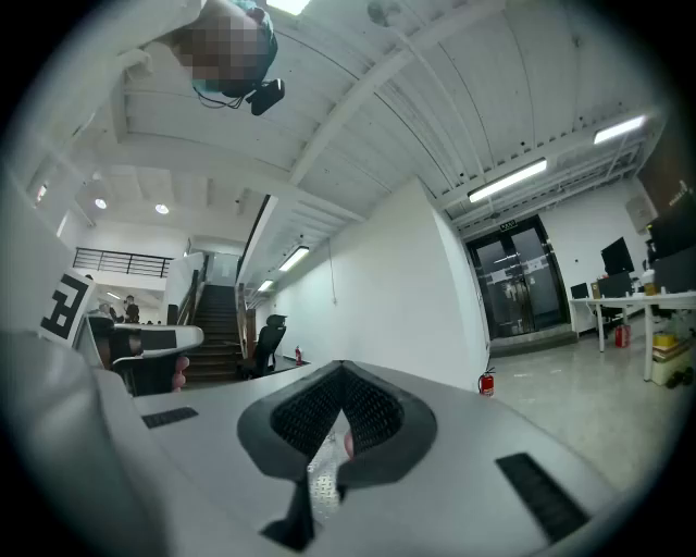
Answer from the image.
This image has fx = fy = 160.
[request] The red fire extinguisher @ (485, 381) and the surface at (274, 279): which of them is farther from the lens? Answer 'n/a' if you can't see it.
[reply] The surface at (274, 279)
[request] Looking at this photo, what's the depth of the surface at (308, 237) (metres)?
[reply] 3.08 m
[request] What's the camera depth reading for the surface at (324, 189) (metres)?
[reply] 1.99 m
